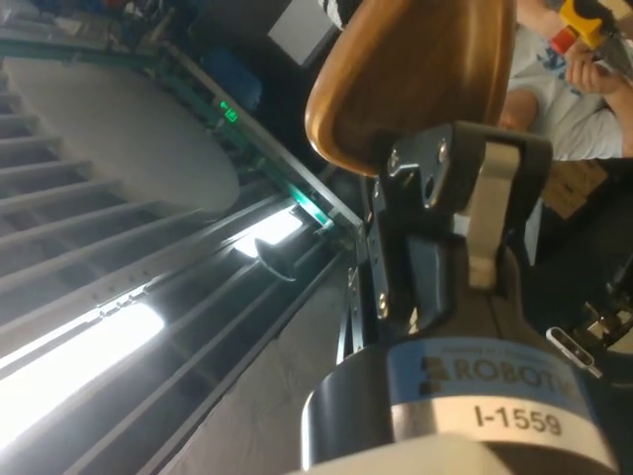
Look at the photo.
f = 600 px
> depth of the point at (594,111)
169 cm
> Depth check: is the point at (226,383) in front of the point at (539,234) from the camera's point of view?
yes
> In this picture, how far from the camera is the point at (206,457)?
233 cm
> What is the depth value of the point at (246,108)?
467 cm
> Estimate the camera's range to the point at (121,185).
335 cm
